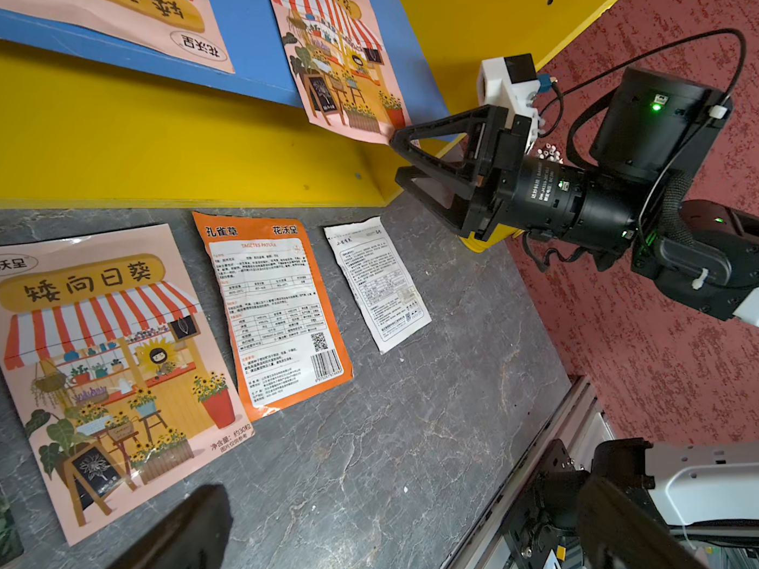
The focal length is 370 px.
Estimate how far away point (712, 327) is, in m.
0.60
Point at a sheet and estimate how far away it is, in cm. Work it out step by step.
Pixel: (129, 408)
Endpoints: (65, 238), (162, 490)
Size in pixels = sqrt((162 - 65)^2 + (490 - 238)^2) = 270 px
True size ≈ 17.3 cm
Depth = focal length * true size / size in pixels = 370 * 17.3 / 270 = 23.7 cm
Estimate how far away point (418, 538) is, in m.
0.35
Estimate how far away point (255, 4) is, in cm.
25.4
